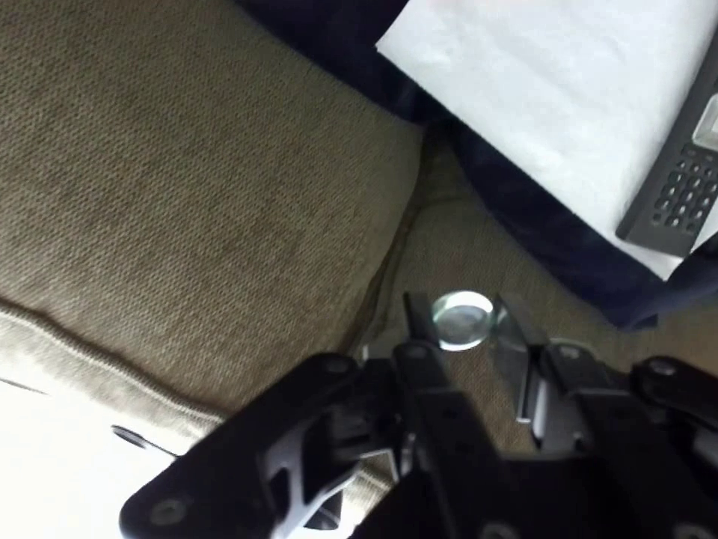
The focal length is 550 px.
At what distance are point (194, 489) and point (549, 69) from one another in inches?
14.60

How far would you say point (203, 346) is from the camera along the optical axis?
0.37 metres

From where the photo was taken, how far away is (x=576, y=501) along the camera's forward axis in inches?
3.38

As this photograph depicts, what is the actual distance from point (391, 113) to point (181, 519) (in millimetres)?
410

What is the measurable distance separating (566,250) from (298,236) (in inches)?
8.34

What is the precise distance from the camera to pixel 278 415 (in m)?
0.10

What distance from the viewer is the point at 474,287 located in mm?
453

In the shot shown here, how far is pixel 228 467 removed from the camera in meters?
0.09

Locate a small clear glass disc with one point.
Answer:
[463,321]

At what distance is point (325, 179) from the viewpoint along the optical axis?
403mm

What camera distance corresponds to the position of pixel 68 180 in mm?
320

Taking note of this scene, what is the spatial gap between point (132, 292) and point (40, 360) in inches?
3.49

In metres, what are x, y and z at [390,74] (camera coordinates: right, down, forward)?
(0.024, -0.150, 0.423)

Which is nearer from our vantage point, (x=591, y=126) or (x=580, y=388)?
(x=580, y=388)

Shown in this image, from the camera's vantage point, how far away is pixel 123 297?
1.125 feet

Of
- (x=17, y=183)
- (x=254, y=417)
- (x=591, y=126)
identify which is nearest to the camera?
(x=254, y=417)

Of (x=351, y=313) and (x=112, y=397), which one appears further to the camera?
(x=351, y=313)

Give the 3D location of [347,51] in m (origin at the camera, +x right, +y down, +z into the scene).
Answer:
(-0.009, -0.161, 0.405)
